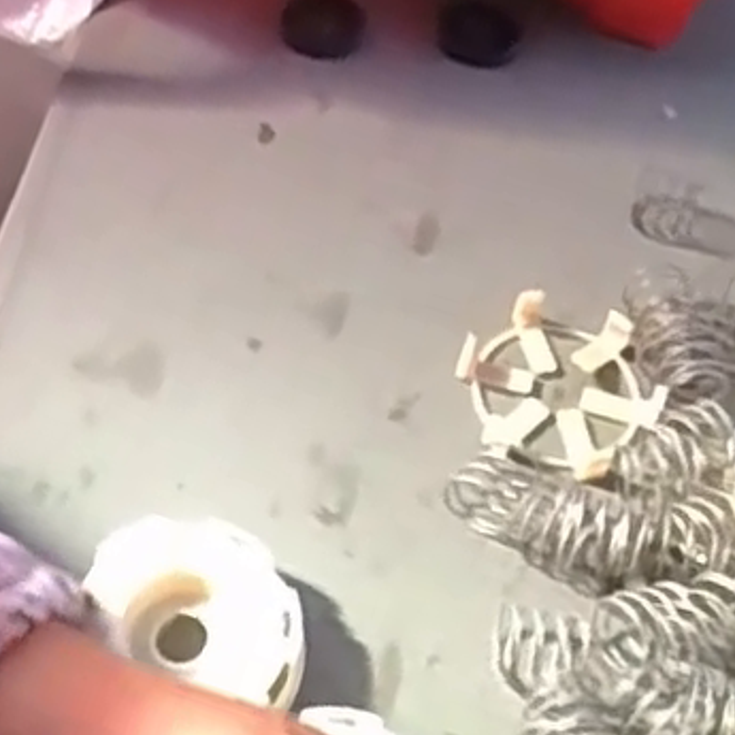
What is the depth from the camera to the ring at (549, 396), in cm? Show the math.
Edges: (462, 345), (659, 416)
Actual size across the line of sight ≈ 6.9 cm
Apparent size = √((659 − 462)² + (416 − 345)²) = 209 px
Focal length ≈ 1300 px
Distance = focal length × actual size ÷ apparent size = 1300 × 6.9 ÷ 209 = 42.9 cm
